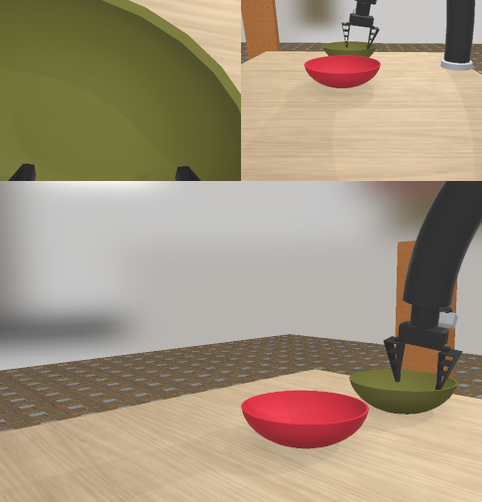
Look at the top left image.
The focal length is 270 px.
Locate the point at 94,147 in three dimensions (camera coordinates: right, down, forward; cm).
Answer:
(-1.6, 3.4, 16.5)

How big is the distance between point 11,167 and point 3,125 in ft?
0.101

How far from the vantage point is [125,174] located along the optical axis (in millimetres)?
171

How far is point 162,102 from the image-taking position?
140mm

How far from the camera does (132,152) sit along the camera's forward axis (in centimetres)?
16.4

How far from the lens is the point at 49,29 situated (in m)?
0.122

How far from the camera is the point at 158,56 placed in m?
0.116

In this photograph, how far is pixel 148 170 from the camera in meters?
0.165

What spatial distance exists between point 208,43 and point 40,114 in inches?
3.92

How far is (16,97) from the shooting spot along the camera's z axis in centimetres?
15.4

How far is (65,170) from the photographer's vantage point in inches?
6.90

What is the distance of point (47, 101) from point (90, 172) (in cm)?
5.5

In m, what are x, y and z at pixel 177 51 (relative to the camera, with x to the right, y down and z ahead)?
(0.021, -0.014, 0.100)

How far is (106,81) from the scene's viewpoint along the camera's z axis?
144 mm

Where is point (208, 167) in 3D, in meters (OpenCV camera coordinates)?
(0.043, 0.037, 0.136)

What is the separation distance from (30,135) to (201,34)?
0.113 metres

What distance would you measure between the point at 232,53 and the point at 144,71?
0.148 feet
